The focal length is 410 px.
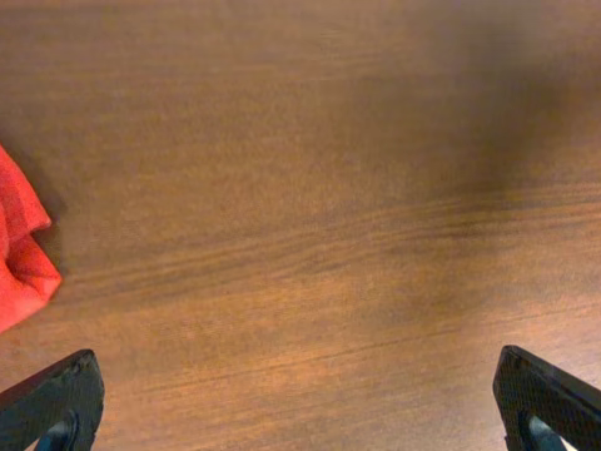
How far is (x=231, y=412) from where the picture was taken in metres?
0.271

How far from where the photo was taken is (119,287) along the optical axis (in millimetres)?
287

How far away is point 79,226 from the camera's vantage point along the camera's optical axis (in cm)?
29.8

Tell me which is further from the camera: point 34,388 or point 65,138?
point 65,138

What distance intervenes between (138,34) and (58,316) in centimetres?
24.7

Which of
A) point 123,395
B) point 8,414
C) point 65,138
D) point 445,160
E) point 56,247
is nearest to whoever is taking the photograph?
point 8,414

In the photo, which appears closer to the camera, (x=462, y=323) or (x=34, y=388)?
(x=34, y=388)

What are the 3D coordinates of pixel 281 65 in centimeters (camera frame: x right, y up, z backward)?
(-1.8, 14.4, -36.8)

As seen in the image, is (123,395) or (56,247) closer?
(123,395)

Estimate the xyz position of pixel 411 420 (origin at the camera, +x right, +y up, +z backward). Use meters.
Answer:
(0.078, -0.137, -0.283)

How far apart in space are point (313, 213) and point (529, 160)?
0.208 metres

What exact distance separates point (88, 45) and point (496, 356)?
42.0 cm

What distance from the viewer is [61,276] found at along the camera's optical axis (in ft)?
0.934

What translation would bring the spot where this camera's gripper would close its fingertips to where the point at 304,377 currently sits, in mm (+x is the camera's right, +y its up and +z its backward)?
(4, -72, -188)

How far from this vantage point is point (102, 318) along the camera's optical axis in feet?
0.916

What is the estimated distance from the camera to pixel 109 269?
0.290m

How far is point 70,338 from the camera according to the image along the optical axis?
0.273 m

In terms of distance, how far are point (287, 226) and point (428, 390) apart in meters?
0.159

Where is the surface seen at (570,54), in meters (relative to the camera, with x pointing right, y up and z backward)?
(0.281, 0.178, -0.419)

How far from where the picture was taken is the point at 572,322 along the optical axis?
32.2 centimetres

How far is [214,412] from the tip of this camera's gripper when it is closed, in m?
0.204

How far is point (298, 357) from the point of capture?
28.7 cm

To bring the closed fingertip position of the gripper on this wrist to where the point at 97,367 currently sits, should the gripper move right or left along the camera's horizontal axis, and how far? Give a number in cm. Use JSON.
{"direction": "left", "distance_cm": 4.7}

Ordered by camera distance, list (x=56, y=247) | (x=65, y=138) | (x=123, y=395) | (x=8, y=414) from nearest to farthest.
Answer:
(x=8, y=414) < (x=123, y=395) < (x=56, y=247) < (x=65, y=138)

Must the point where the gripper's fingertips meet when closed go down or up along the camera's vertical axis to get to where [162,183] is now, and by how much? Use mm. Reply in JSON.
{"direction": "up", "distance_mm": 67}

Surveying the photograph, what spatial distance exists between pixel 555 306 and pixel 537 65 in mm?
244

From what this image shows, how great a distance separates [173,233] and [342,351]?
15.2cm
